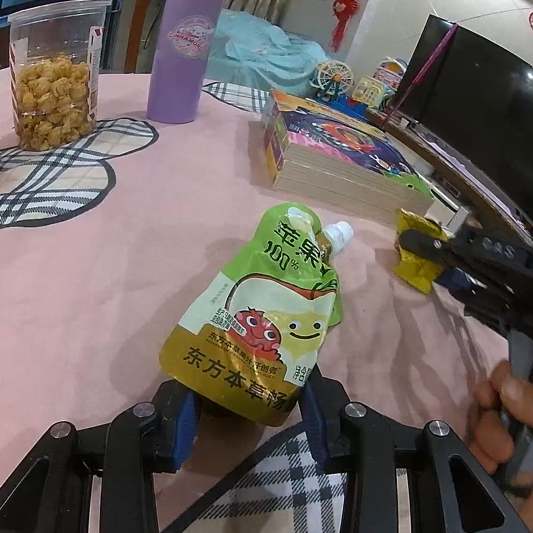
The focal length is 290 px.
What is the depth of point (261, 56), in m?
1.369
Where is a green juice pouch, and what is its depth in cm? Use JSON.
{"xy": [262, 313], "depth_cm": 11.0}
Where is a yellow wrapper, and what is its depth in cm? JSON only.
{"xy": [416, 261], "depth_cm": 19.2}
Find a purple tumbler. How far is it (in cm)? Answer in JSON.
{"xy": [181, 51], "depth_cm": 21.8}
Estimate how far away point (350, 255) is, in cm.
20.2
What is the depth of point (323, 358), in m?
0.139
